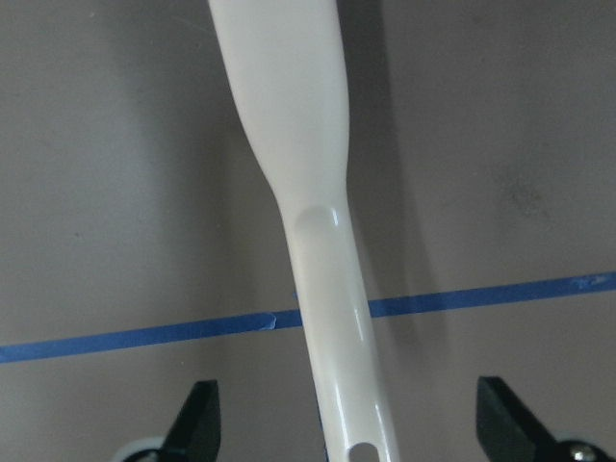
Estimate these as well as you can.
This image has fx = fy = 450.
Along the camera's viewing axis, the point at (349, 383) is 5.9 inches out.
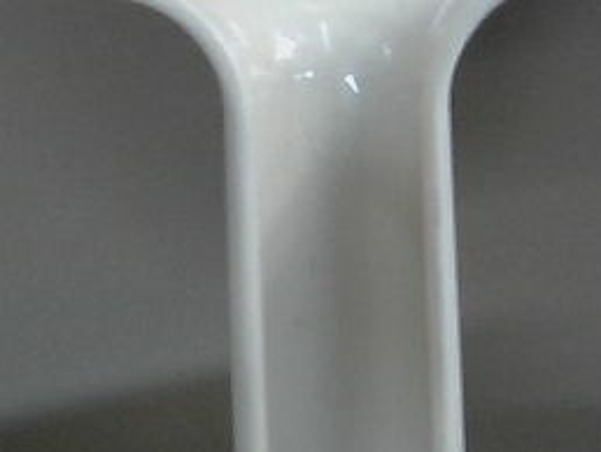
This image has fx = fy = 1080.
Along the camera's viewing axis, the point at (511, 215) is 9.1 inches out.
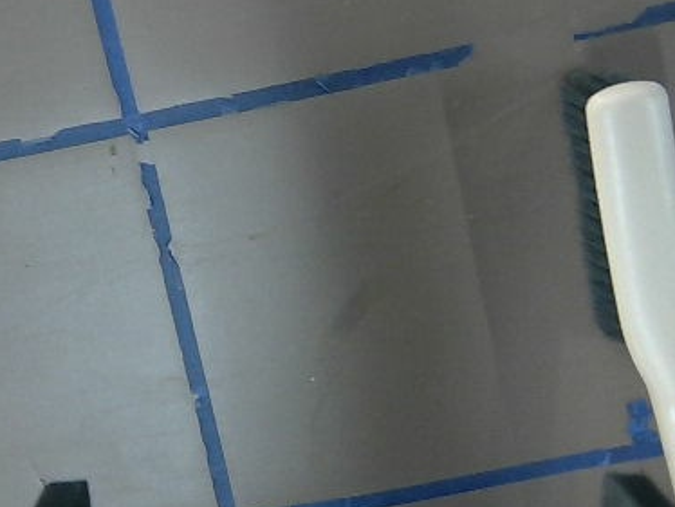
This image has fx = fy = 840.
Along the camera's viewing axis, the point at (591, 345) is 19.0 inches out.
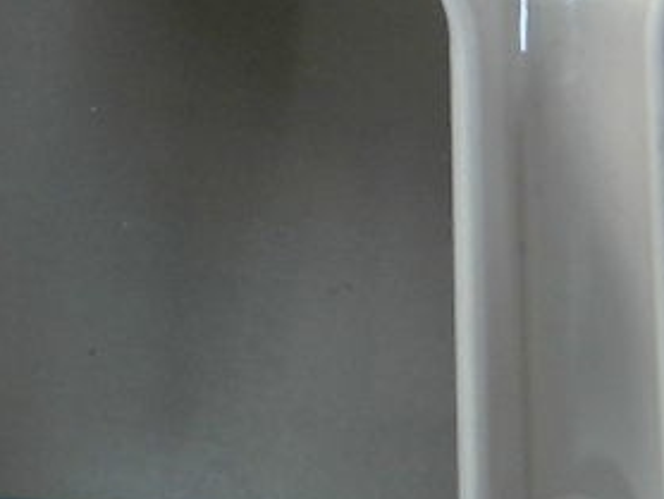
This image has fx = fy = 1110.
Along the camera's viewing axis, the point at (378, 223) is 8.8 inches out.
